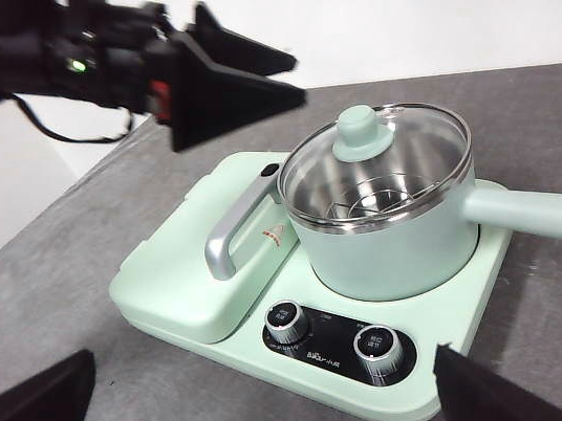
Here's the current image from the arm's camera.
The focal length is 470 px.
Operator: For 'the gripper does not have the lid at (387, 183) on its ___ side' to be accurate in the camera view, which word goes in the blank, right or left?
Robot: left
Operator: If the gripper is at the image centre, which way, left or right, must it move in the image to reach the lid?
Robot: right
